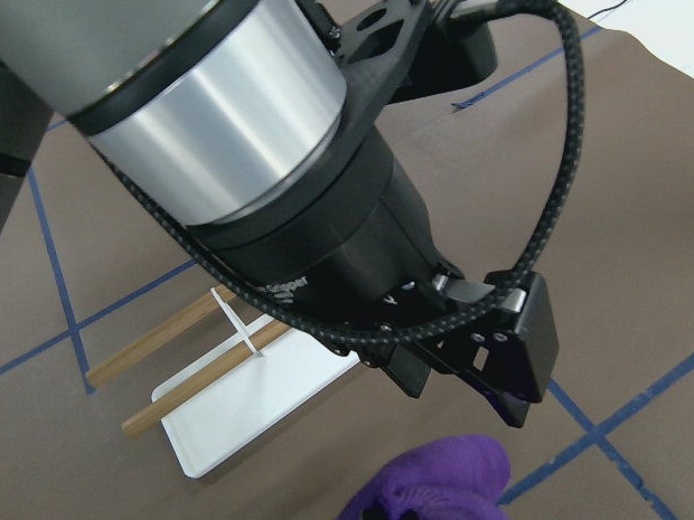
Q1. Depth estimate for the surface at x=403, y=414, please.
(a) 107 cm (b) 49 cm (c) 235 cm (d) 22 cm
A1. b

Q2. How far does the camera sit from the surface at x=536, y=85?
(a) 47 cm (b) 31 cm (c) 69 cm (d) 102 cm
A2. c

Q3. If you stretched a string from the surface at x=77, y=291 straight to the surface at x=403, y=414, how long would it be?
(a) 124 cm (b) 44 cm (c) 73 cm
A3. b

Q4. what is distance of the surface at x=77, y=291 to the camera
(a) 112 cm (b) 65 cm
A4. b

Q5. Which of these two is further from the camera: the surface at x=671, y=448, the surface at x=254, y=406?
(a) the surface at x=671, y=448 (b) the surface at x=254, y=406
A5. b

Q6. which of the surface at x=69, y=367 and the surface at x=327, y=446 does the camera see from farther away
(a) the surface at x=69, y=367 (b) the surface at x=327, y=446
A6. a

